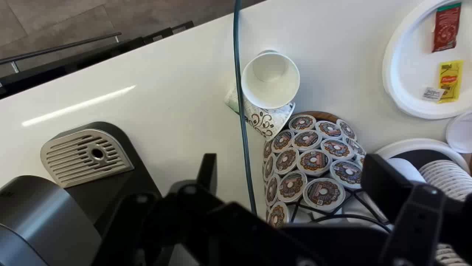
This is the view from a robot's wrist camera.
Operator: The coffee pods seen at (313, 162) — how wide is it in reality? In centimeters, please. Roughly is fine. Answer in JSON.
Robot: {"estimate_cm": 4}
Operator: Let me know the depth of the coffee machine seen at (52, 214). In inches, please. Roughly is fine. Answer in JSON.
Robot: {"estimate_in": 14}
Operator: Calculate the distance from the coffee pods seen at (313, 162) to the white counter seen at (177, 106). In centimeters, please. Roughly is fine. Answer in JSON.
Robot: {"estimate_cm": 31}
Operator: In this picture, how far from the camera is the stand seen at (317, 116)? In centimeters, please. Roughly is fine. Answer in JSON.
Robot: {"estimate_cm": 52}
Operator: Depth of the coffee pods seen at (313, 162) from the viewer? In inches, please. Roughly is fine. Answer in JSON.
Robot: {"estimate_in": 15}
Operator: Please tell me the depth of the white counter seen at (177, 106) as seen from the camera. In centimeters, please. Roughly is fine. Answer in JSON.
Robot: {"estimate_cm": 56}
